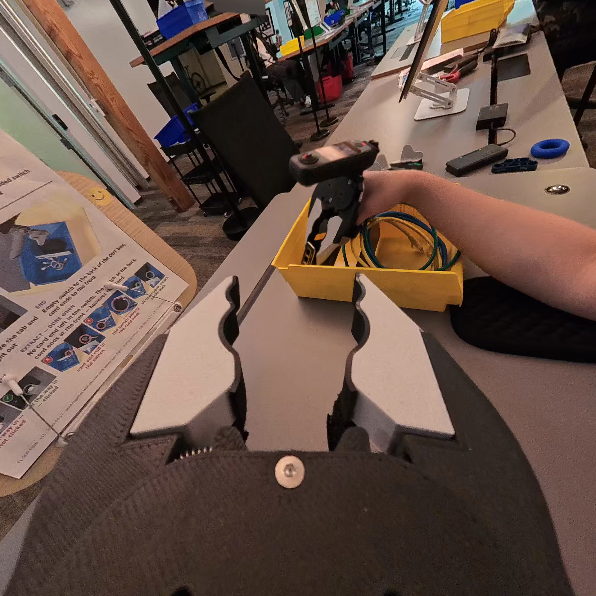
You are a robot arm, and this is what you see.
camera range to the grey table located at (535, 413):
0.283 meters
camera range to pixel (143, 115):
4.092 meters
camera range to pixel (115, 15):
3.661 meters
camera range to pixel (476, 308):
0.365 meters
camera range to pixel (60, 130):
2.893 meters
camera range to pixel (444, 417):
0.064 meters
